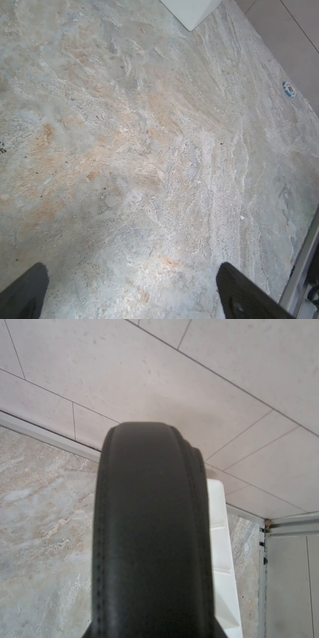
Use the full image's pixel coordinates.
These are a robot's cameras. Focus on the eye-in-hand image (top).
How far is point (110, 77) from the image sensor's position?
0.734 ft

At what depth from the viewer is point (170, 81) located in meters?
0.28

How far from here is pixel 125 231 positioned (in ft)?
0.57

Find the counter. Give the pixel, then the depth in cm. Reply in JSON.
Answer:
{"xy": [78, 138], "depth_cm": 18.0}

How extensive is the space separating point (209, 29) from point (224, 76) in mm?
106

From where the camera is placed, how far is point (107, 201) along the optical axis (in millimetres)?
174

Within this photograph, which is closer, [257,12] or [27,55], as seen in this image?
[27,55]

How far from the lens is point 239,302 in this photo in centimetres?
8.0

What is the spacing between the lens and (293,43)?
0.47 m

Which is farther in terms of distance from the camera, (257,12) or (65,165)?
(257,12)

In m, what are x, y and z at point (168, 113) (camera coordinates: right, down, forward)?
(0.010, -0.058, 0.252)

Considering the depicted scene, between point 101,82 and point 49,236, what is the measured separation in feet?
0.56

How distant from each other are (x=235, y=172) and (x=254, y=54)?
0.986 ft

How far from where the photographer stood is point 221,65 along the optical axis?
0.36 metres

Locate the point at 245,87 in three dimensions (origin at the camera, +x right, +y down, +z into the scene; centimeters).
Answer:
(16.0, -12.7, 37.1)

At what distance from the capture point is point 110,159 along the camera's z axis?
0.19m

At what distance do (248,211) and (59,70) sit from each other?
297 mm

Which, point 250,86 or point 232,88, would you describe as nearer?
point 232,88
